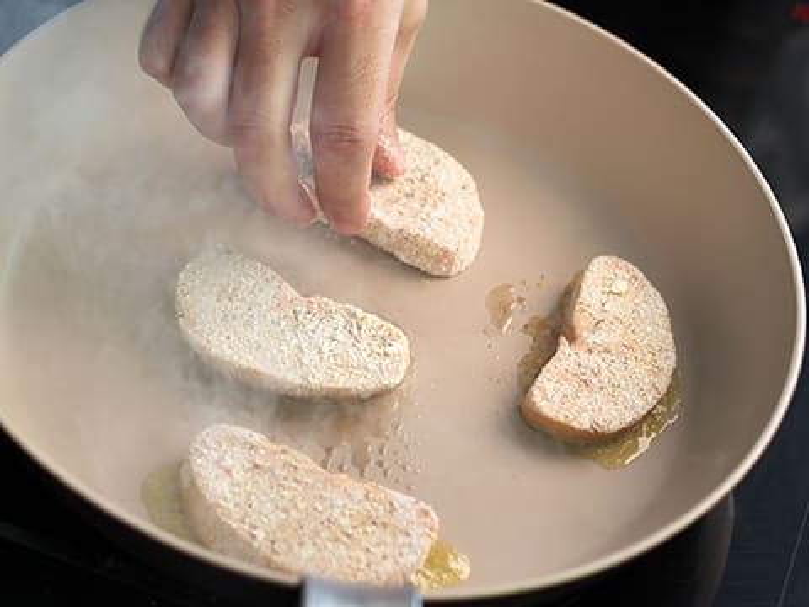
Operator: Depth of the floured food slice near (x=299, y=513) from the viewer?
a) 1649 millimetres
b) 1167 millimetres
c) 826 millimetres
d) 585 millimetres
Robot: d
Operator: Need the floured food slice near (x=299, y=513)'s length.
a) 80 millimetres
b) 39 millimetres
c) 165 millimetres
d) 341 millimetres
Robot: a
